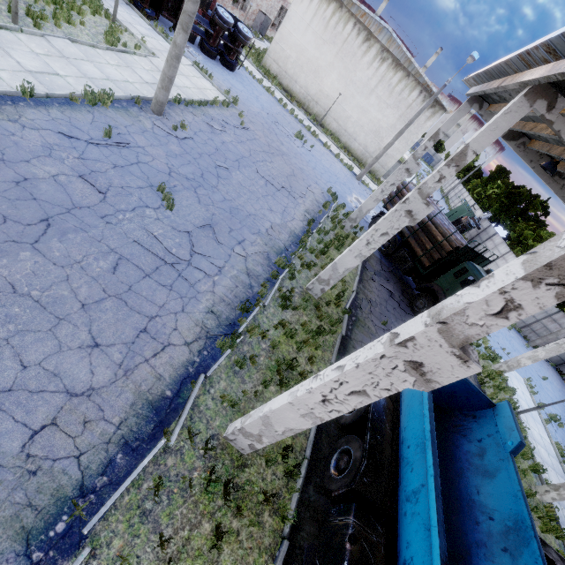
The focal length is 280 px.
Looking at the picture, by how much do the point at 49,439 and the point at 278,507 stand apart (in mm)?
4293

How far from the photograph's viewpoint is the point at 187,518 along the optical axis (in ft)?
15.6

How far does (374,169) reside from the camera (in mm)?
29062

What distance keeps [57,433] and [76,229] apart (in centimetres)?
438

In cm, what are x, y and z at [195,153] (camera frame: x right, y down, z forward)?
(-358, -533, 1164)

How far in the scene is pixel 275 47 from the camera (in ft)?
88.0

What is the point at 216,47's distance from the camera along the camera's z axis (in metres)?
20.3

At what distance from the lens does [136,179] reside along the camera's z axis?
8.71 metres

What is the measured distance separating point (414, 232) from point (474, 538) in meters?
13.2

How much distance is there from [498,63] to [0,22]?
15181 mm

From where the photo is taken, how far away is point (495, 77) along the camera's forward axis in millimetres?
8273

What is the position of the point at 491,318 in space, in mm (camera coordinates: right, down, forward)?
(1980, 339, 2680)

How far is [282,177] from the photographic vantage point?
15.4 meters

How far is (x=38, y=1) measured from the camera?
11125mm

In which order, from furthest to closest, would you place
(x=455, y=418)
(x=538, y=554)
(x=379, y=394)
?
(x=455, y=418)
(x=538, y=554)
(x=379, y=394)

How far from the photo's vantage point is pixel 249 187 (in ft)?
41.4

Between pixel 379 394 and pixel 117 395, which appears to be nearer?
pixel 379 394

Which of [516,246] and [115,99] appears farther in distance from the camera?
[516,246]

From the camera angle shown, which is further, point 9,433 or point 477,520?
point 477,520

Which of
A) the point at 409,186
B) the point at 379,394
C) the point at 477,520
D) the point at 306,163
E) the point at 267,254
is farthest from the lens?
the point at 306,163

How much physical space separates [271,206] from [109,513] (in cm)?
1123

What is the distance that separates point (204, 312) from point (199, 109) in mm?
11887

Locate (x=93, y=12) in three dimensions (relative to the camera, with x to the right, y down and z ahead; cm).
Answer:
(-891, -1269, 1329)
